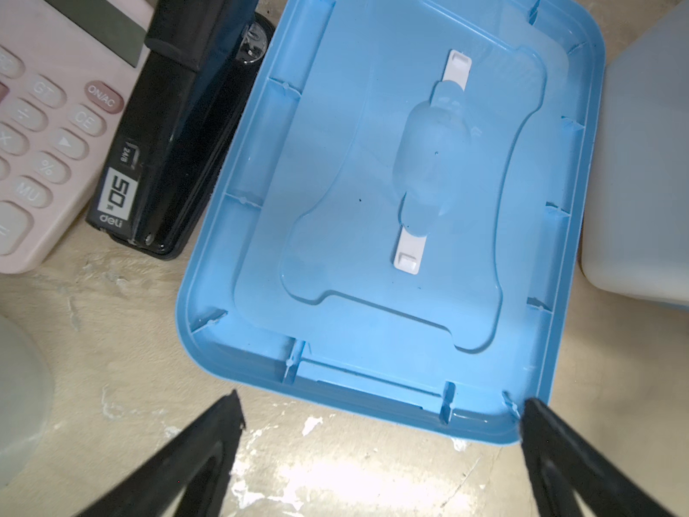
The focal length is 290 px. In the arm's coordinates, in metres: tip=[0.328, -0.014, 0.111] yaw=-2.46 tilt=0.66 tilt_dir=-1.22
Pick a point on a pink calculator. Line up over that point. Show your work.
Pink calculator: pixel (65, 51)
Where the gripper would land: (341, 360)
Error right in the picture ≈ -0.145 m
Error up in the picture ≈ 0.151 m
Picture right, in the arm's axes = (cos(yaw), sin(yaw)) = (cos(-2.46), sin(-2.46)) = (-0.777, -0.630)
Picture up, in the arm's axes = (-sin(yaw), cos(yaw)) = (0.630, -0.777)
Move = error right × picture right + error up × picture up = -0.145 × (-0.777, -0.630) + 0.151 × (0.630, -0.777) = (0.208, -0.026) m
Target = tip + move = (0.328, -0.014) + (0.208, -0.026) = (0.536, -0.040) m
Distance to move = √(0.208² + (-0.026)²) = 0.210 m
Lined up before moving (within 0.02 m)? 0.210 ≥ 0.02, so no
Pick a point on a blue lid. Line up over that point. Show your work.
Blue lid: pixel (372, 153)
Where the gripper would land: (341, 360)
Error right in the picture ≈ 0.019 m
Error up in the picture ≈ 0.129 m
Picture right, in the arm's axes = (cos(yaw), sin(yaw)) = (cos(-2.46), sin(-2.46)) = (-0.777, -0.630)
Picture up, in the arm's axes = (-sin(yaw), cos(yaw)) = (0.630, -0.777)
Move = error right × picture right + error up × picture up = 0.019 × (-0.777, -0.630) + 0.129 × (0.630, -0.777) = (0.067, -0.112) m
Target = tip + move = (0.328, -0.014) + (0.067, -0.112) = (0.395, -0.126) m
Distance to move = √(0.067² + (-0.112)²) = 0.131 m
Lined up before moving (within 0.02 m)? 0.131 ≥ 0.02, so no
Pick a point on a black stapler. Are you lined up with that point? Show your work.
Black stapler: pixel (208, 38)
Where the gripper would land: (341, 360)
Error right in the picture ≈ -0.072 m
Error up in the picture ≈ 0.149 m
Picture right, in the arm's axes = (cos(yaw), sin(yaw)) = (cos(-2.46), sin(-2.46)) = (-0.777, -0.630)
Picture up, in the arm's axes = (-sin(yaw), cos(yaw)) = (0.630, -0.777)
Move = error right × picture right + error up × picture up = -0.072 × (-0.777, -0.630) + 0.149 × (0.630, -0.777) = (0.150, -0.070) m
Target = tip + move = (0.328, -0.014) + (0.150, -0.070) = (0.478, -0.084) m
Distance to move = √(0.150² + (-0.070)²) = 0.166 m
Lined up (within 0.02 m)? 0.166 ≥ 0.02, so no
